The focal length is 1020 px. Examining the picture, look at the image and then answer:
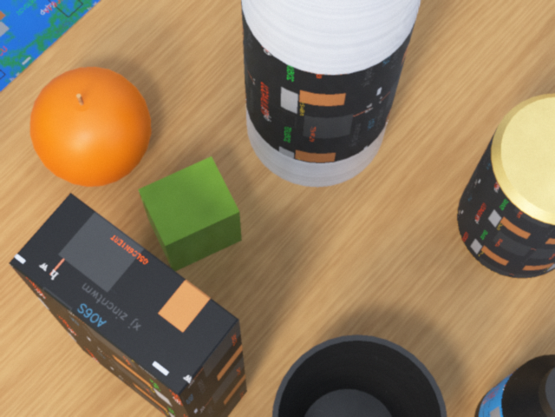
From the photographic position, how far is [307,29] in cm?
45.4

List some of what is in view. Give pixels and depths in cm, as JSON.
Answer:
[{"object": "block", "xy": [192, 214], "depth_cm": 57.4}]

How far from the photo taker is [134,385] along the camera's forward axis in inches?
21.41

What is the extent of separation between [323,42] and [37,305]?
10.19 inches

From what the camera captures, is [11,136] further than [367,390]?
Yes

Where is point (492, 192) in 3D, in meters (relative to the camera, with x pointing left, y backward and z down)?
(-0.114, -0.540, -0.008)

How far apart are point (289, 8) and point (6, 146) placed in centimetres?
27.1

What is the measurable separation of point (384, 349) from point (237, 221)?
117 mm

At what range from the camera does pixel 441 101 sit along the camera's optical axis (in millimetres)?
658

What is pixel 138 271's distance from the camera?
1.396ft

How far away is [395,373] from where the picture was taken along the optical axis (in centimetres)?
54.9

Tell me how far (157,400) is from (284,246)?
0.144 m

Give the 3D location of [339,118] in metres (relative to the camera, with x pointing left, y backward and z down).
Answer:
(-0.033, -0.541, -0.047)

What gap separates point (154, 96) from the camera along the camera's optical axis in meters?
0.657

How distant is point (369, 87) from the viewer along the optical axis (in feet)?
1.694

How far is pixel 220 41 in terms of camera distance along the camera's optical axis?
67.0 cm

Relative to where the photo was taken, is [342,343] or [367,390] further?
[367,390]

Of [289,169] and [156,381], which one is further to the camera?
[289,169]
